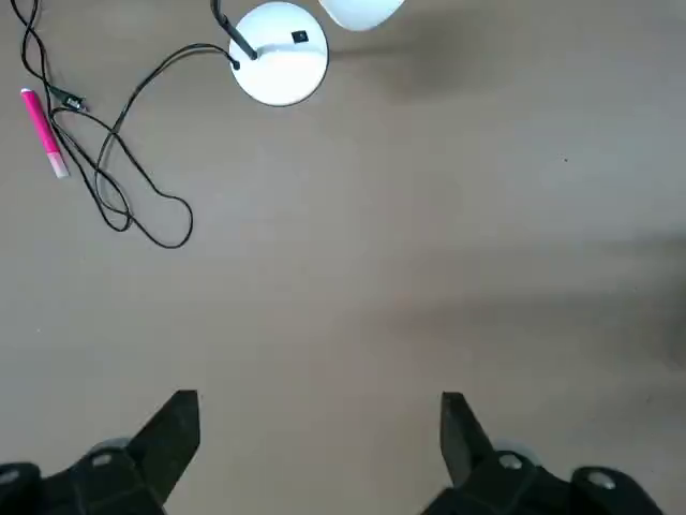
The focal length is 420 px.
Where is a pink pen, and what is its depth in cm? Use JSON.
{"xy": [32, 101], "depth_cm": 60.3}
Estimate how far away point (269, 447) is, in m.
0.652
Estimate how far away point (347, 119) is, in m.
0.600
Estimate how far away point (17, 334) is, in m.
0.647
